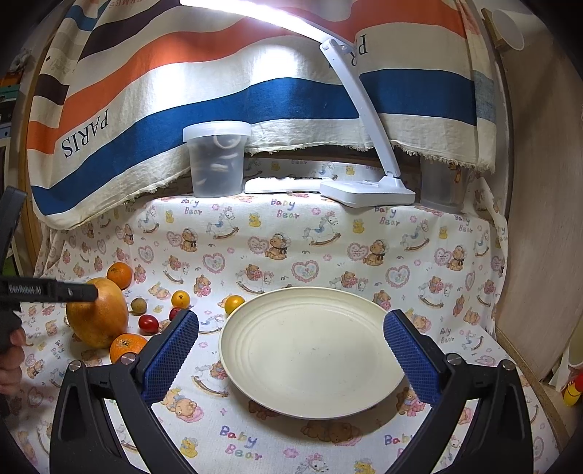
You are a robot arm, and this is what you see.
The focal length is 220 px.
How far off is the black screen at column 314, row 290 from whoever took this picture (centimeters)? No black screen in this image
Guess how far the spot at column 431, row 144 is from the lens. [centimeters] 20.8 centimetres
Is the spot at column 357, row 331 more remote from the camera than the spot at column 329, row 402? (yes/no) Yes
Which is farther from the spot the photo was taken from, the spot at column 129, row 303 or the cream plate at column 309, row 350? The spot at column 129, row 303
